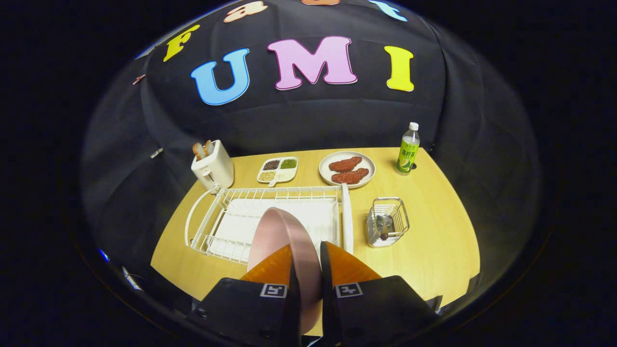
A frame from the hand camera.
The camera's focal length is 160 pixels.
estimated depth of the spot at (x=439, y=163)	77.9 cm.
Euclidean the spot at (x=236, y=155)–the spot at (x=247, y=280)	83.8 cm.
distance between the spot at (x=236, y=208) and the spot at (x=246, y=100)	52.2 cm.
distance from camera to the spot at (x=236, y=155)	78.5 cm.
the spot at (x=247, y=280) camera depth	7.1 cm.
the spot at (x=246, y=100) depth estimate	57.3 cm.
